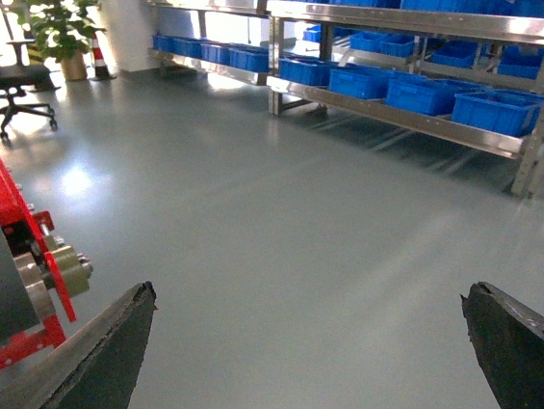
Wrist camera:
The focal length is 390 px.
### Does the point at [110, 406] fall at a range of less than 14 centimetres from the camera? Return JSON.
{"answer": true}

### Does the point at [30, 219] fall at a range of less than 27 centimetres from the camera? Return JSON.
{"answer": false}

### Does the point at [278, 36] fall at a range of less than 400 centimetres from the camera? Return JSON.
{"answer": true}

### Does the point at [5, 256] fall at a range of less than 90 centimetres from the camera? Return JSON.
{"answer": true}

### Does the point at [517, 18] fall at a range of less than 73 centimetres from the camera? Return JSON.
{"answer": false}

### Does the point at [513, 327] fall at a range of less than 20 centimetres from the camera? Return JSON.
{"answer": true}

